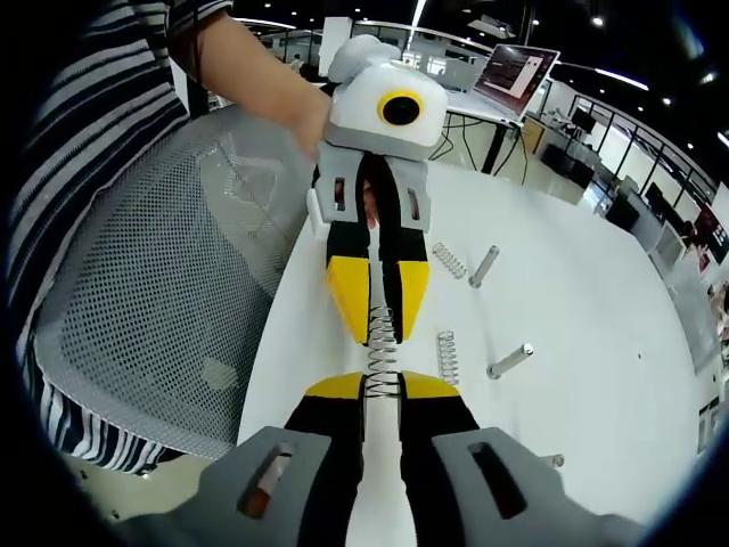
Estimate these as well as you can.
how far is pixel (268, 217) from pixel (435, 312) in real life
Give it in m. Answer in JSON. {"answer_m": 0.234}
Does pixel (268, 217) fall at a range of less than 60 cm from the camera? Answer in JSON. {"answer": true}
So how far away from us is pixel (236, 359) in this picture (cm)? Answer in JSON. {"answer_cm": 19.1}
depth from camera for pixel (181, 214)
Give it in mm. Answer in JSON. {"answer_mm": 167}
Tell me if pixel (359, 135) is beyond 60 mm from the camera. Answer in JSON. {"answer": true}
